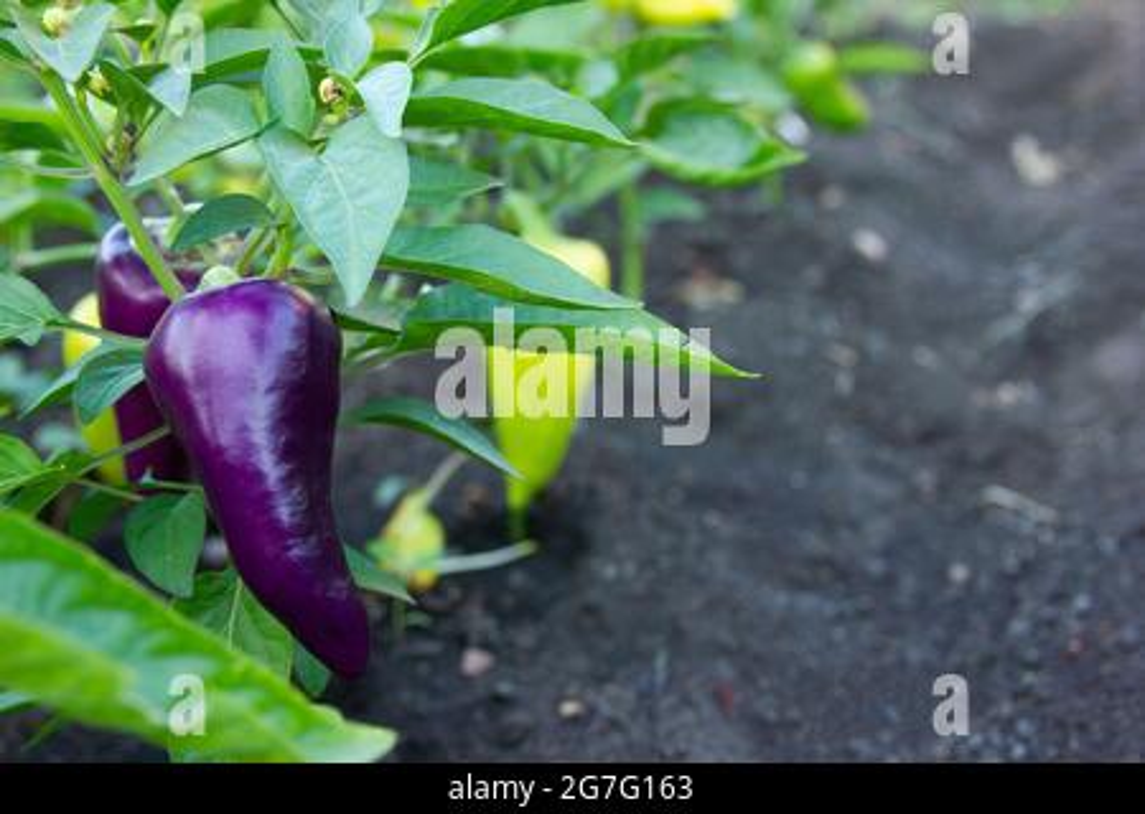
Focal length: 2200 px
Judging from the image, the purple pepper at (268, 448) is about 106 mm long.
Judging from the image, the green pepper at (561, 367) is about 115 mm long.
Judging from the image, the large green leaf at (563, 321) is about 99 mm long.
